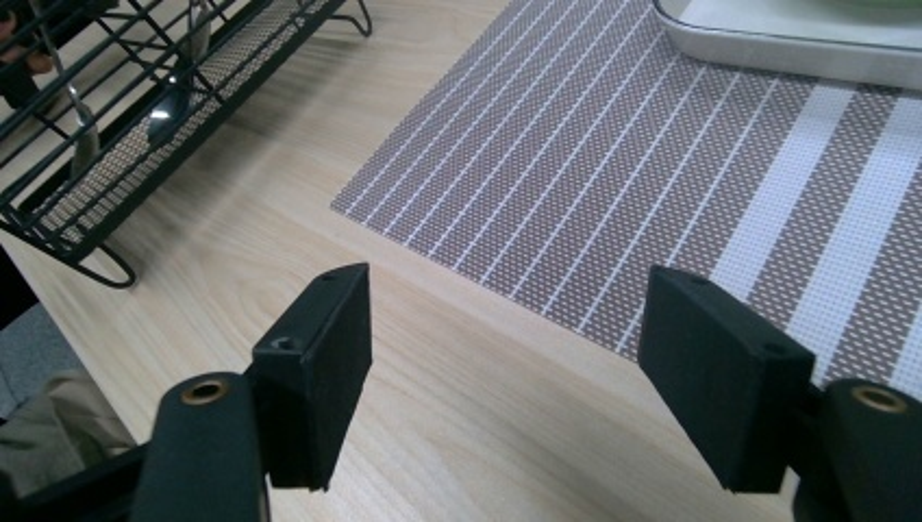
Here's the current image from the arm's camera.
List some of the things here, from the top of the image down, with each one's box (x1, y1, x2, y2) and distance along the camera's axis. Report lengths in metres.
- white tray: [655, 0, 922, 89], 0.165 m
- striped woven placemat: [333, 0, 922, 396], 0.183 m
- metal spoon: [148, 0, 211, 144], 0.241 m

